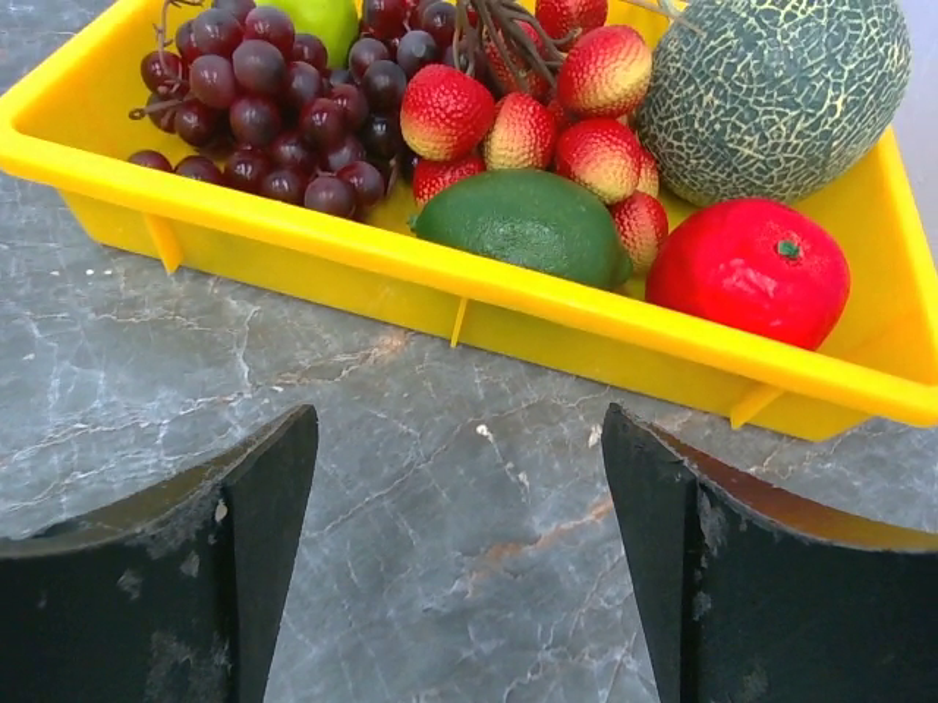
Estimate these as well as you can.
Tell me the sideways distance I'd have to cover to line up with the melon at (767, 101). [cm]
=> 13.1 cm to the right.
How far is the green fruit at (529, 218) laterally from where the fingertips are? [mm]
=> 27 mm to the right.
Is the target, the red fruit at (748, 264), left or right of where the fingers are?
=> Right.
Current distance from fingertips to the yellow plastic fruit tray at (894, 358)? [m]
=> 0.191 m.
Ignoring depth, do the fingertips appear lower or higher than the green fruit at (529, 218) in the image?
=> Lower.
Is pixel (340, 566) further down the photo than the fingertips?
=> Yes.
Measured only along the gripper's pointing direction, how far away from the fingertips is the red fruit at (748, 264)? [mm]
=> 79 mm.
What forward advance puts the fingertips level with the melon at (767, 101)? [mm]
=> 152 mm.
